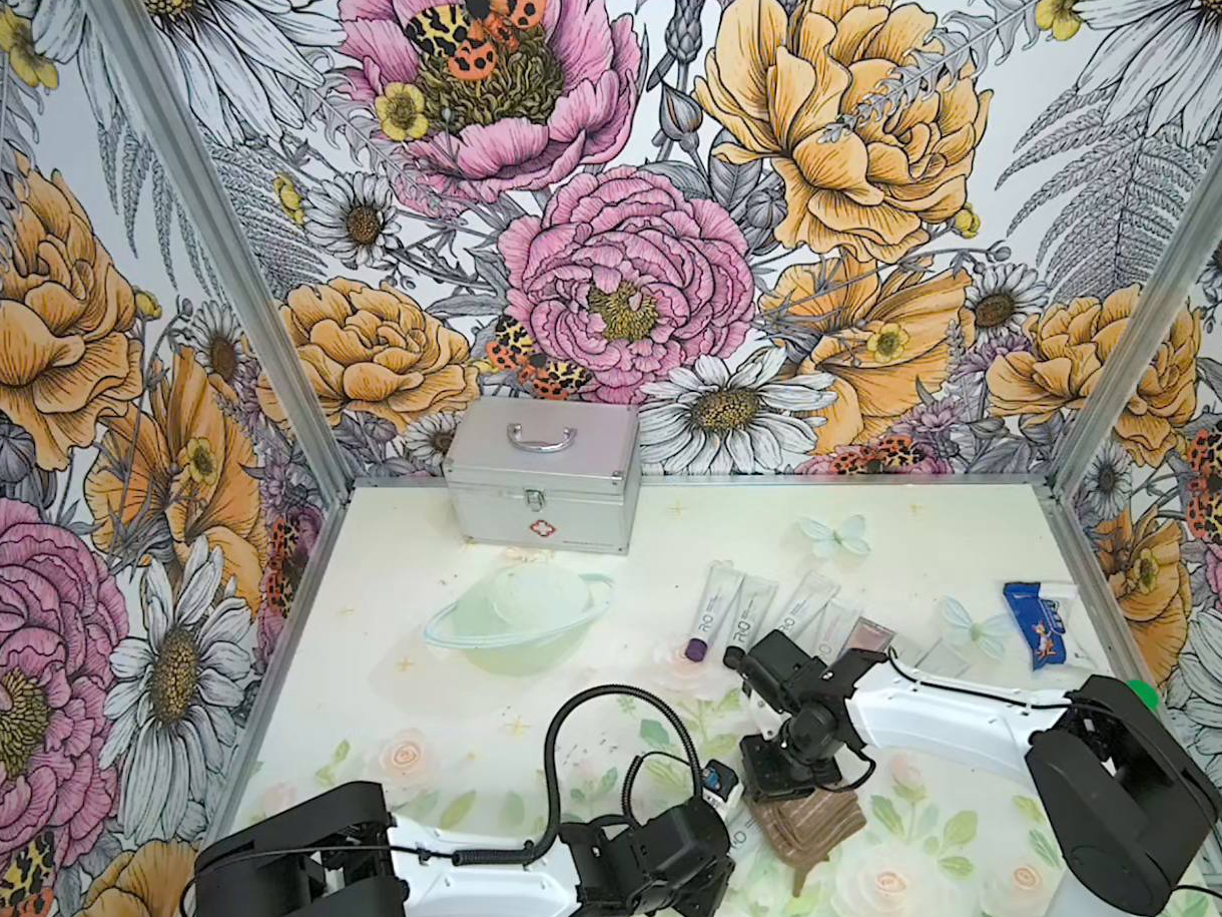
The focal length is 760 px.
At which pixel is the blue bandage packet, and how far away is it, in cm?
(1038, 618), 103.0 cm
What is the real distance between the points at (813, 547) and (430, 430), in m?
0.628
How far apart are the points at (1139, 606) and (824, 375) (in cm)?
55.8
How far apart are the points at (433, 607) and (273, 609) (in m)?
0.224
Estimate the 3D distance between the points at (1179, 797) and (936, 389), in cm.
76.3
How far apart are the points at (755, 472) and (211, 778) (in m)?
0.888
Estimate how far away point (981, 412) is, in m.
1.177
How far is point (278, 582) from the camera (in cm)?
109.8
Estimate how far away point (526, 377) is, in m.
1.122
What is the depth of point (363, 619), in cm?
106.8
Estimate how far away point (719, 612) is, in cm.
105.6
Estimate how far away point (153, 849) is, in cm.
83.1
